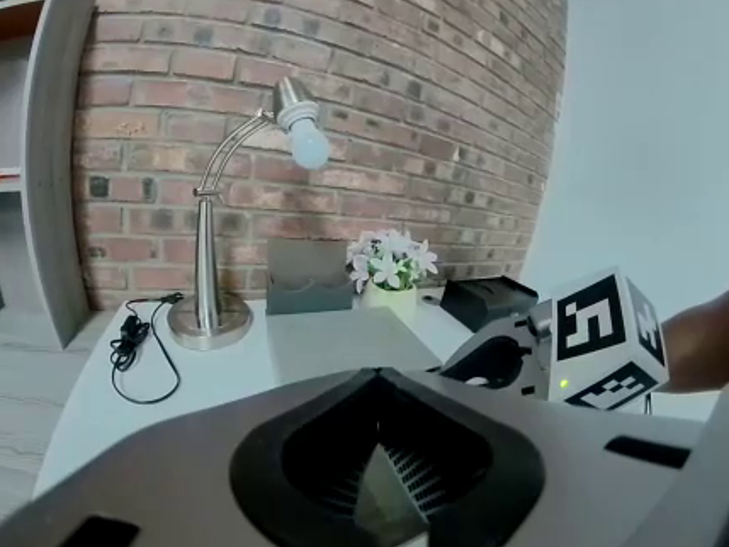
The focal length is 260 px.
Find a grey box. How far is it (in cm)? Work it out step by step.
Pixel: (306, 270)
Edge pixels: (269, 276), (347, 276)
Apparent size = 347 - 269 = 78 px
Physical size ≈ 15.5 cm
Distance = focal length * physical size / apparent size = 260 * 15.5 / 78 = 51.7 cm
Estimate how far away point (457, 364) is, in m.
0.245
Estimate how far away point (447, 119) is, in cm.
61.7
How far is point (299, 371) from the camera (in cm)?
31.3
